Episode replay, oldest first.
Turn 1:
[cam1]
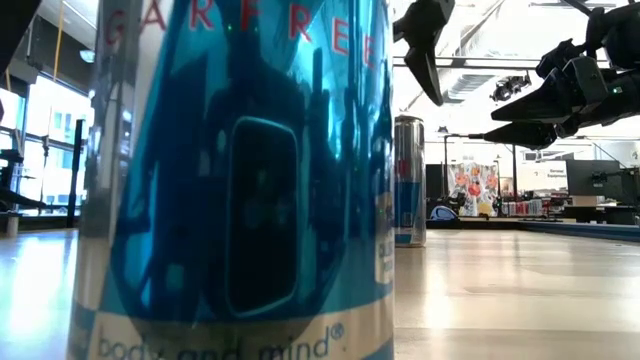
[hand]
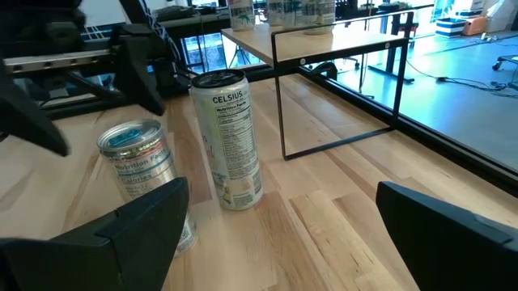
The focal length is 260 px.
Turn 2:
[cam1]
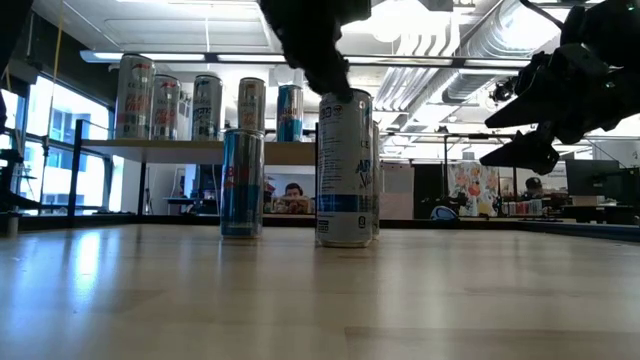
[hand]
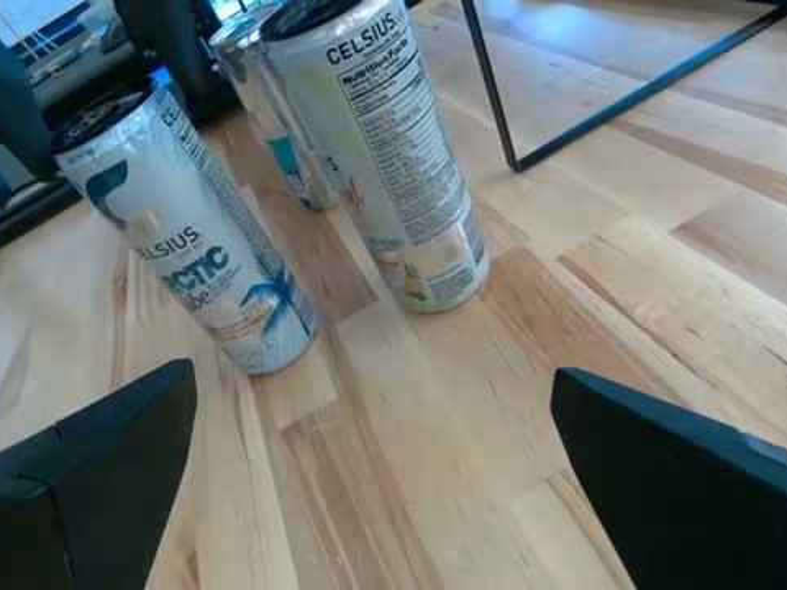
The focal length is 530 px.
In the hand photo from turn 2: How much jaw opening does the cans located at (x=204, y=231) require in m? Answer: I'd say 0.054 metres.
